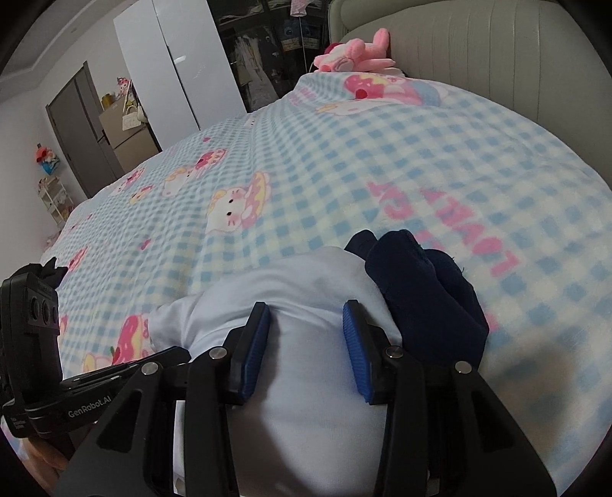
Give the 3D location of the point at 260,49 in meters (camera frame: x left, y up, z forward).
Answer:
(0.325, 1.484, 1.247)

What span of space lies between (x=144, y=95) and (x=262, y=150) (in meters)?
1.763

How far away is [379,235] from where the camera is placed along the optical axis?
7.09 inches

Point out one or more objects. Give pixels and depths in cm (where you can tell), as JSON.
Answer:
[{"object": "headboard", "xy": [497, 57]}, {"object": "navy garment", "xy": [425, 293]}, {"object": "pink plush toy", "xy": [356, 51], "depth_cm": 39.5}]

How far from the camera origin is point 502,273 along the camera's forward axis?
0.378 feet

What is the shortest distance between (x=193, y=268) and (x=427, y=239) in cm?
26.2

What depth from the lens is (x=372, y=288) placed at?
11.6 cm

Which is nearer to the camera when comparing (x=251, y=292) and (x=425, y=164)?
(x=251, y=292)

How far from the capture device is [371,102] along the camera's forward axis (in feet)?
0.986

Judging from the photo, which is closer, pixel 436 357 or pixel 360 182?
pixel 436 357

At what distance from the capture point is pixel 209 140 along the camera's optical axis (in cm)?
76.5

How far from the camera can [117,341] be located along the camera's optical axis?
0.206m

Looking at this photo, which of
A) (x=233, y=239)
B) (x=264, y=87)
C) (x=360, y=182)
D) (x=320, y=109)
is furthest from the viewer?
(x=264, y=87)

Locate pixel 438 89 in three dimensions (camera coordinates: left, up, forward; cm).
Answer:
(-20.5, 24.4, 25.2)

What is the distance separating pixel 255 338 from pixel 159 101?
2026mm

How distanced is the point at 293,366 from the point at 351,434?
38 mm

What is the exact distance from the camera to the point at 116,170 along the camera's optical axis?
1.925 m

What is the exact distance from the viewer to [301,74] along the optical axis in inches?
56.16
